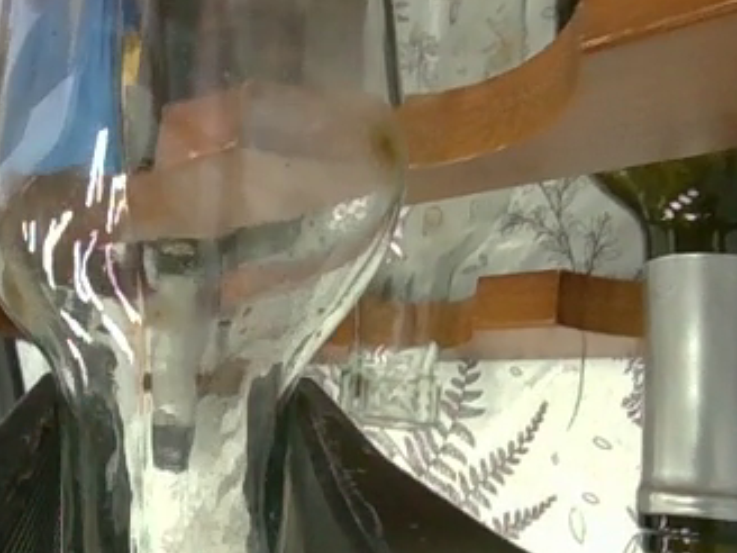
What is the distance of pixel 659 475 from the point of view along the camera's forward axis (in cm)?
23.1

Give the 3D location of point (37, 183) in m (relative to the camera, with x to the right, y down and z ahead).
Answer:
(-0.040, -0.011, 0.112)

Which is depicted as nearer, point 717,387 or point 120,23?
point 120,23

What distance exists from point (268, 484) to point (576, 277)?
0.159 metres

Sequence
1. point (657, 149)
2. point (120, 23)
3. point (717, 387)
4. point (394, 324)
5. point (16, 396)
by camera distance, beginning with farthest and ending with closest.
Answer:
1. point (16, 396)
2. point (394, 324)
3. point (717, 387)
4. point (657, 149)
5. point (120, 23)

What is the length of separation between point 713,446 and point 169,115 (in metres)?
0.158

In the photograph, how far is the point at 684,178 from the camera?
239mm

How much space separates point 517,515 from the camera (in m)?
0.297

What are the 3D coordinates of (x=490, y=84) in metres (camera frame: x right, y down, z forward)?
(0.020, -0.033, 0.175)

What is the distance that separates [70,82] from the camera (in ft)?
0.370

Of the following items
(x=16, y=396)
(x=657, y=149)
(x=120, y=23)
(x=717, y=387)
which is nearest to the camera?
(x=120, y=23)

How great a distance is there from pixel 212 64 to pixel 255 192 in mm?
16

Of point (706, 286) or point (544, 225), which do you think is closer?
point (706, 286)

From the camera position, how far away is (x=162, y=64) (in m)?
0.112

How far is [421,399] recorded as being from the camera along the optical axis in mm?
334

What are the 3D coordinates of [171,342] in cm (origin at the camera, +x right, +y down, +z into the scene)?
(-2.4, 0.8, 11.4)

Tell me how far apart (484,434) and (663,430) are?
88 millimetres

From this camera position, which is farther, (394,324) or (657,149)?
(394,324)

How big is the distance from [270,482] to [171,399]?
17mm

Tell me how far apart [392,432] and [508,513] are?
0.176 feet

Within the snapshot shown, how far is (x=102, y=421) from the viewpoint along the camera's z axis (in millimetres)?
115

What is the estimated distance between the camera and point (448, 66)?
1.222 feet

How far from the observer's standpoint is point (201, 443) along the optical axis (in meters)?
0.115
